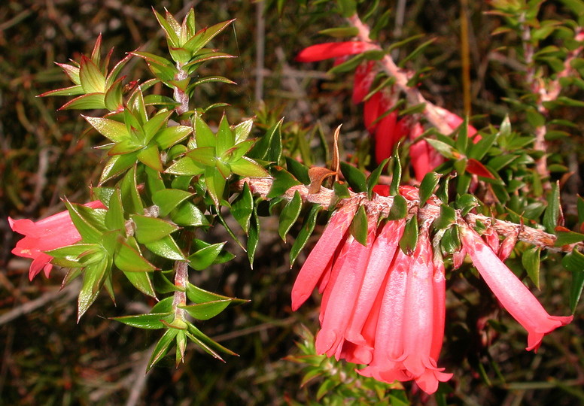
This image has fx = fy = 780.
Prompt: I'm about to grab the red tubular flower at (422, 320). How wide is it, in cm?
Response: 0.5 cm

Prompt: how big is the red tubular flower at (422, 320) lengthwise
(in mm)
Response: 23 mm

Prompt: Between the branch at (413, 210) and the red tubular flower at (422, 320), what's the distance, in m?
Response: 0.015 m

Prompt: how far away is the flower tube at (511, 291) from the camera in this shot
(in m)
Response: 0.106 m

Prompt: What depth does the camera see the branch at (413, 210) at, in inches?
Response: 4.2 in

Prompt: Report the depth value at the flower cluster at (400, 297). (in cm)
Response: 11.0 cm

